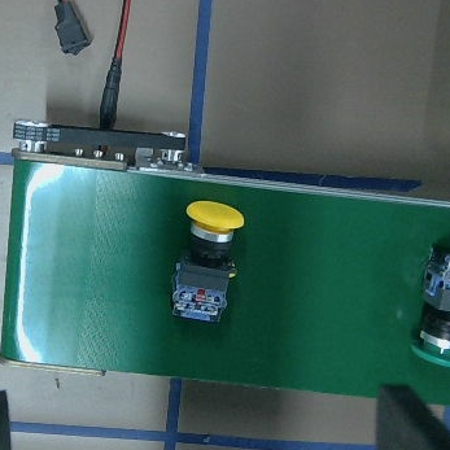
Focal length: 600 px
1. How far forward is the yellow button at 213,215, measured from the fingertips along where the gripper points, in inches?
9.8 in
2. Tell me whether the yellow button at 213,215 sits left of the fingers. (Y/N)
N
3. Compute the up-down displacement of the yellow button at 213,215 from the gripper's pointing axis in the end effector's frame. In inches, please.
up 0.3 in
